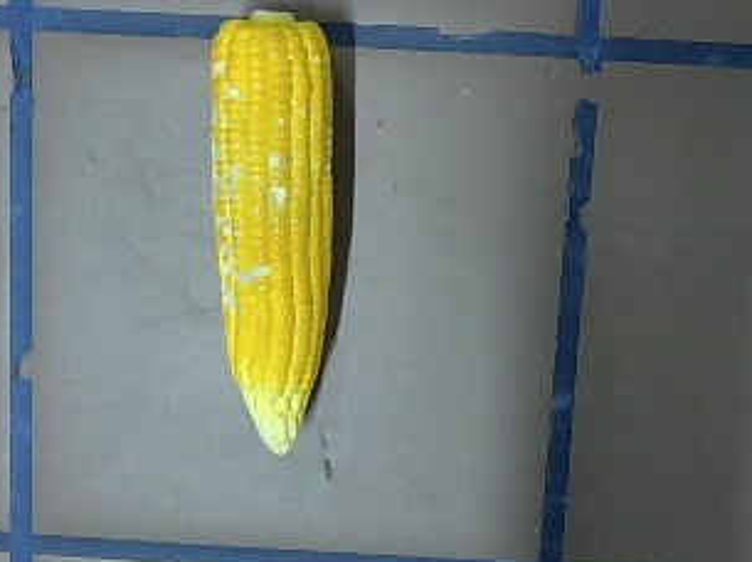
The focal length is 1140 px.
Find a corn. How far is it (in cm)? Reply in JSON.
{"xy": [272, 55], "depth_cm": 45.1}
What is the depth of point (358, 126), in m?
0.48
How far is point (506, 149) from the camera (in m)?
0.48
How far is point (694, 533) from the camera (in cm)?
51.1
